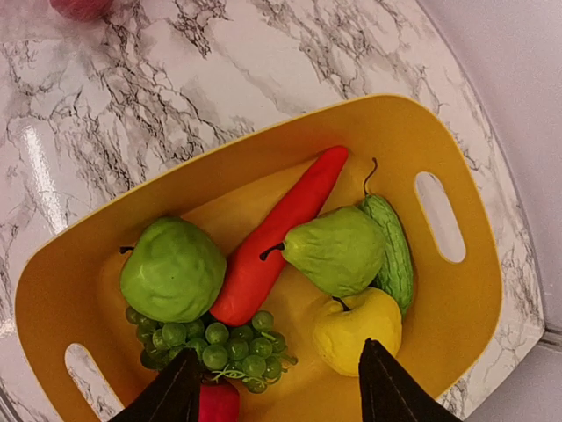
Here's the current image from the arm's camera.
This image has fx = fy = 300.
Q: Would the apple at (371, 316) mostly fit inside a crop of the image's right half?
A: yes
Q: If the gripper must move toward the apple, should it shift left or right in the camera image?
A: right
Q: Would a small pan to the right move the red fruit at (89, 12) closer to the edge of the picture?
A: yes
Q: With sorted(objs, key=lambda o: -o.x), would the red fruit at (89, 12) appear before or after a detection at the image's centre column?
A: after
